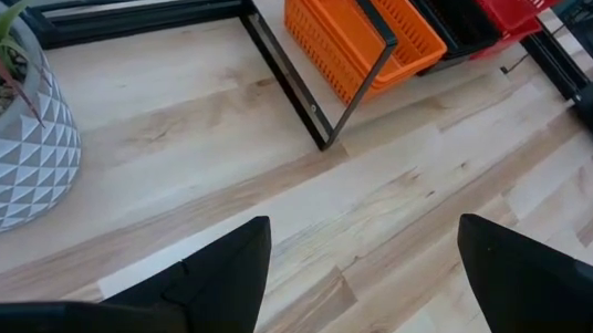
what sideways move puts the gripper in line with the orange basket at column 330, row 27 (m)? Digits only. Count left as positive.
Answer: 0.013
How much farther forward along the approach axis is the orange basket at column 330, row 27 than the fingertips (m)? Digits only.
Answer: 0.251
